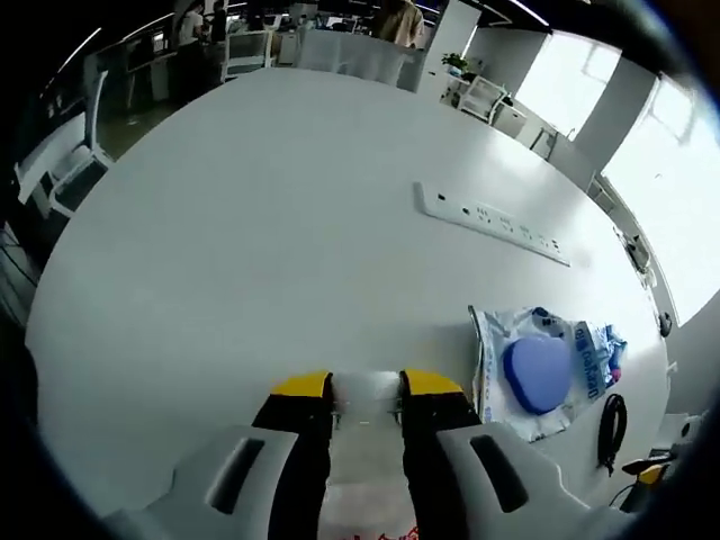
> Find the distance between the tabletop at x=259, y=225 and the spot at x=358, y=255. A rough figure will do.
Best guess: 8 centimetres.
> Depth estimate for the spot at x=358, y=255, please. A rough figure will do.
The depth is 19 centimetres.
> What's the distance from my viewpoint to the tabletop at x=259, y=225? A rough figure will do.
18 centimetres from the camera.
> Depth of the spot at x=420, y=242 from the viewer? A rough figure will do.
Roughly 21 centimetres.
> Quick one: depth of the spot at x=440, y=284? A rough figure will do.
That's 19 centimetres.
